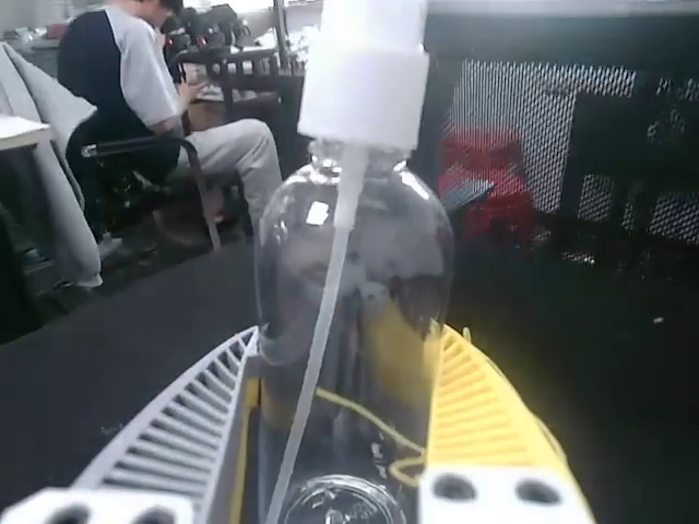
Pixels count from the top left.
Estimate the real-world distance between the spot at (617, 353) and the spot at (250, 367). Give it in centimetres. The spot at (617, 353) and the spot at (250, 367) are 28.7 cm apart.
From where this photo was taken, how far away is the spot at (617, 353)? Give it in centimetres. In camera coordinates, the spot at (617, 353) has a depth of 31.5 cm.
Is the spot at (660, 497) nearer to the point the photo was taken from than the spot at (670, 416)? yes
What's the distance between the spot at (419, 361) and the spot at (132, 405)? Give it in centimetres. The segment joining the spot at (419, 361) and the spot at (132, 405) has a length of 23.7 cm.
Between the spot at (196, 66) and the spot at (660, 497), what's the distance? Give it in centimetres. The segment joining the spot at (196, 66) and the spot at (660, 497) has a length of 148.1 cm.
